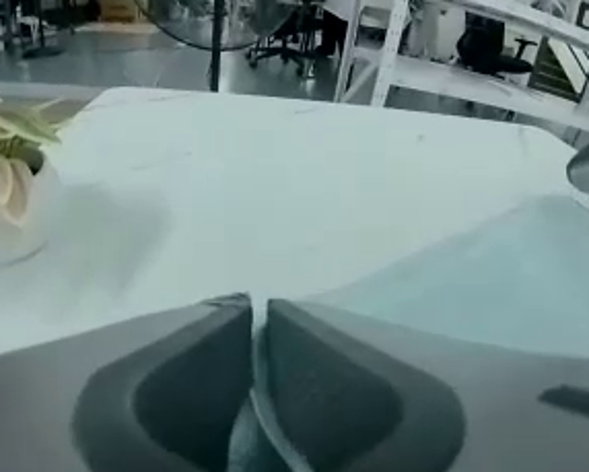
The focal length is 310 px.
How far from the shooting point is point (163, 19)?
0.796 meters

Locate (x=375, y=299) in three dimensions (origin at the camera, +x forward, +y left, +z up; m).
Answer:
(0.160, -0.041, -0.033)

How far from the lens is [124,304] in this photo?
0.427 ft

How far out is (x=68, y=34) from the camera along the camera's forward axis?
2768 millimetres

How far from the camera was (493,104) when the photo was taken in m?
1.127

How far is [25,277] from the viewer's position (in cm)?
12.2

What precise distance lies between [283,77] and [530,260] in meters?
2.353

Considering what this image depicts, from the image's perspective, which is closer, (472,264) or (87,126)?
(472,264)

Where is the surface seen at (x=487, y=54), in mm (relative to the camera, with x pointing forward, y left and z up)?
(2175, -1711, 1434)

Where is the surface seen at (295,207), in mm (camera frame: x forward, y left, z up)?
(205, -1, 19)

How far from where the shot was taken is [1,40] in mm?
1818

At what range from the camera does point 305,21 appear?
207.5cm

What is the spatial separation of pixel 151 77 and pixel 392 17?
166.8 cm

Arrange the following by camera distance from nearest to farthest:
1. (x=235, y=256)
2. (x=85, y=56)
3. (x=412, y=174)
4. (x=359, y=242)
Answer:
1. (x=235, y=256)
2. (x=359, y=242)
3. (x=412, y=174)
4. (x=85, y=56)

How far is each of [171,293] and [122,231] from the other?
5.1 centimetres

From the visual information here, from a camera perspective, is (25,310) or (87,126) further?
(87,126)

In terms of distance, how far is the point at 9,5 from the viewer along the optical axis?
64.63 inches

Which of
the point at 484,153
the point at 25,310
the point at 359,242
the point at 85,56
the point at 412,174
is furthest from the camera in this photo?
the point at 85,56

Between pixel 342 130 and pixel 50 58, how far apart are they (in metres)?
2.991

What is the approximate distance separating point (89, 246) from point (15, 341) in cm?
6.1

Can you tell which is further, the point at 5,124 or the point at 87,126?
the point at 87,126

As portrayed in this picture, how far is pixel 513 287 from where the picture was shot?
0.178m

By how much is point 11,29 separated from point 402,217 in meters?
3.784
